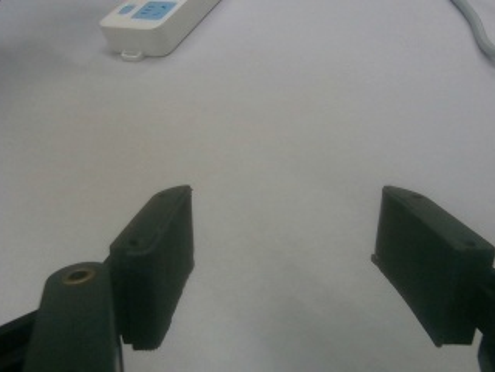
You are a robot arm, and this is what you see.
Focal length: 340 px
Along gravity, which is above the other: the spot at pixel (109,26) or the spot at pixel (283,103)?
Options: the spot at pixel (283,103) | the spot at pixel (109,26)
the spot at pixel (109,26)

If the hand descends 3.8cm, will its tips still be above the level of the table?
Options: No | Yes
Yes

